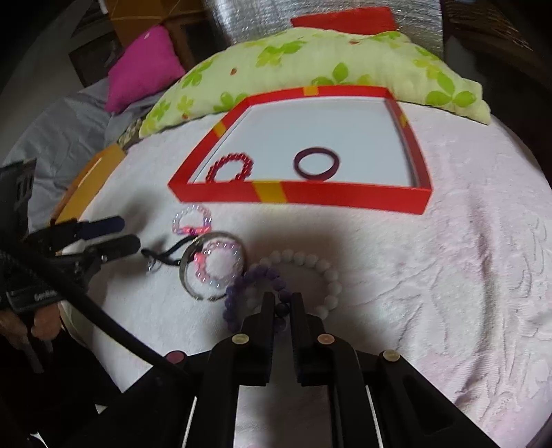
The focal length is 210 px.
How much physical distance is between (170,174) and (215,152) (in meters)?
0.085

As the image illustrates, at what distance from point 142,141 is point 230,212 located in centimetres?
55.7

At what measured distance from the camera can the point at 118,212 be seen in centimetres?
28.5

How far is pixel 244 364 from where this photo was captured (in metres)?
0.066

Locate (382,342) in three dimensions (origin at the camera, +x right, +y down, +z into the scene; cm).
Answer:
(6.5, 6.3, 11.3)

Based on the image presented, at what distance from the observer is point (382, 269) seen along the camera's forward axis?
139 millimetres

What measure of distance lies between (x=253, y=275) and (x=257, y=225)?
51 mm

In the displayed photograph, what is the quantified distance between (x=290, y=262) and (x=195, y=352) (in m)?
0.103

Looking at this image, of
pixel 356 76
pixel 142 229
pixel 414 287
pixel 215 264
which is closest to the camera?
pixel 414 287

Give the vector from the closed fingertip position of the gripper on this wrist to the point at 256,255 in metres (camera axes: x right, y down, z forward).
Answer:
(-0.019, -0.027, 0.041)

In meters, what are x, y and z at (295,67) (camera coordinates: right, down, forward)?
(0.030, -0.328, 0.294)

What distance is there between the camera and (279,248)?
16.8cm

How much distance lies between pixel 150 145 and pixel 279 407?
1.907 feet

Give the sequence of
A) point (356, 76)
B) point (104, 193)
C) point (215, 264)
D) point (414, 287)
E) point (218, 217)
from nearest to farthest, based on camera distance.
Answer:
1. point (414, 287)
2. point (215, 264)
3. point (218, 217)
4. point (356, 76)
5. point (104, 193)

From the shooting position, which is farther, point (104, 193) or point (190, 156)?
point (104, 193)

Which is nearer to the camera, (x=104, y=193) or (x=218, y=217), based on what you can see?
(x=218, y=217)

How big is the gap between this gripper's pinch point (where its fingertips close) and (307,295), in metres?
0.022

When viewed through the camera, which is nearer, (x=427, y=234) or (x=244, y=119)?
(x=427, y=234)

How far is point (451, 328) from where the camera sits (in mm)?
101

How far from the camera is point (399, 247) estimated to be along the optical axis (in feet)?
0.473

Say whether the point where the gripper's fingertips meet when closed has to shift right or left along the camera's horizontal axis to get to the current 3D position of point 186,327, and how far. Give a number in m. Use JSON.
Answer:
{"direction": "left", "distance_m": 0.077}

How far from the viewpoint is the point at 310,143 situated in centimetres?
23.0

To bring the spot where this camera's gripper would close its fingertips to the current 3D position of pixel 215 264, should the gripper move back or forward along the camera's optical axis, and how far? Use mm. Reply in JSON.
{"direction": "forward", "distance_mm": 43}

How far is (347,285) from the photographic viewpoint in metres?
0.139

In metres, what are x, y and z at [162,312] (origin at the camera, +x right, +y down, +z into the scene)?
(-0.106, 0.063, 0.164)

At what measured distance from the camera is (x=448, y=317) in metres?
0.106

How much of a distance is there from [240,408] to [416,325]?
0.429 feet
